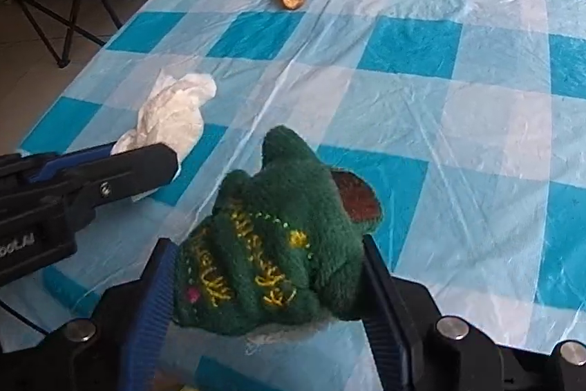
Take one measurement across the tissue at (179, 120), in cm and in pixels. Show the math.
Actual size ≈ 3.0 cm
Edge pixels: (145, 100), (201, 134)
Size in the image = √((201 - 145)² + (134 - 100)²) = 66 px
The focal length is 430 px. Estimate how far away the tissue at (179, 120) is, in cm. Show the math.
Depth = focal length · actual size / size in the image = 430 · 3.0 / 66 = 19.5 cm
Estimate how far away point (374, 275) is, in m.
0.093
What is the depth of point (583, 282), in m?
0.117
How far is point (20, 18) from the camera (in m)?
2.002
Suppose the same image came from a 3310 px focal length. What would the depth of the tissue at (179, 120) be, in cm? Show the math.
Depth = focal length · actual size / size in the image = 3310 · 3.0 / 66 = 150.5 cm
